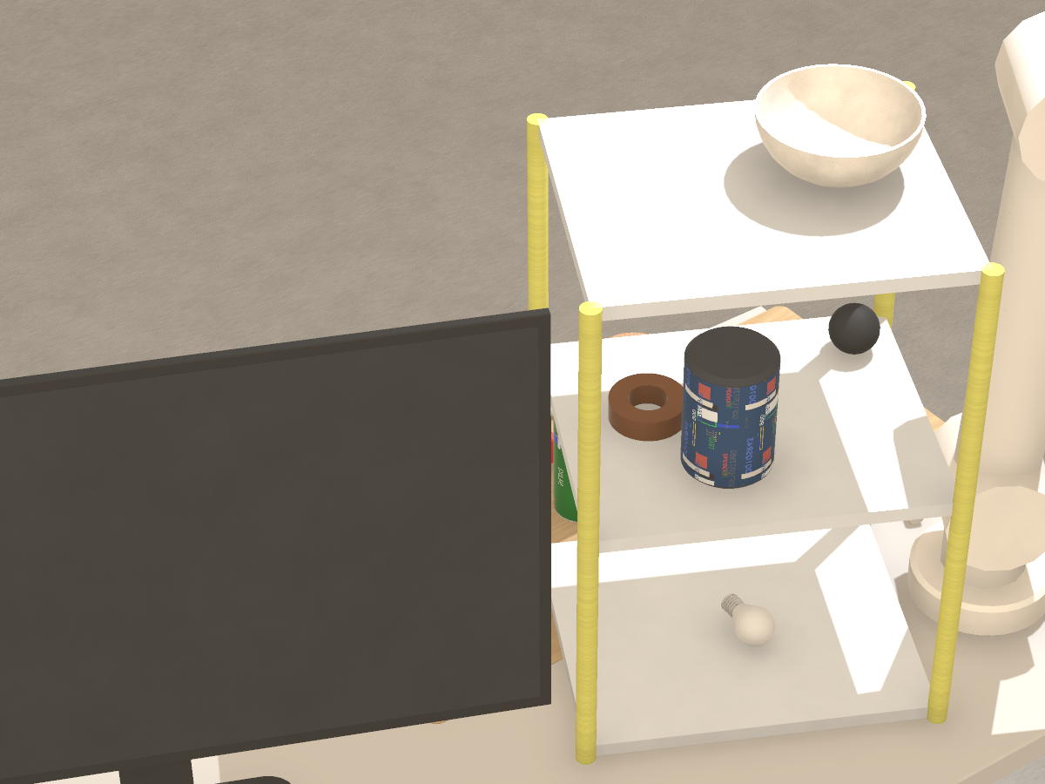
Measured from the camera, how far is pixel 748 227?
6.613ft

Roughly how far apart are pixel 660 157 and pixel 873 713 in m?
0.51

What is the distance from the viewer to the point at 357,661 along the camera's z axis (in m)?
2.02

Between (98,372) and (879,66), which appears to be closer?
(98,372)

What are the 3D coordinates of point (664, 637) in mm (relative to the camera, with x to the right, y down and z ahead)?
(122, 210, 2321)

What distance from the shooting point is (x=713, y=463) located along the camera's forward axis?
2.11 meters

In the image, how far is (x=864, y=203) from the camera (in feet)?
6.69

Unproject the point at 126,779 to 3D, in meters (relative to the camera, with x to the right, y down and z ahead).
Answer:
(-0.301, 0.294, 2.064)

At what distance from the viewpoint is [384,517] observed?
6.364 ft

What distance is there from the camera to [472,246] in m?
3.89

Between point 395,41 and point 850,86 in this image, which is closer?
point 850,86

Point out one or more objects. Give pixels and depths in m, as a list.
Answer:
- bowl [839,123]: 2.104 m

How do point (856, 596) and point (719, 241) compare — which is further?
point (856, 596)

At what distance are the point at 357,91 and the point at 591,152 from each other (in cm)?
215.7

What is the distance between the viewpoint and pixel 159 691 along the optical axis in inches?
78.76

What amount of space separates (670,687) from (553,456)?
265 mm

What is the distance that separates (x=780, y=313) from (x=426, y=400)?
0.88 m

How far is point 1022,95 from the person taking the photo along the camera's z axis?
202.9 centimetres
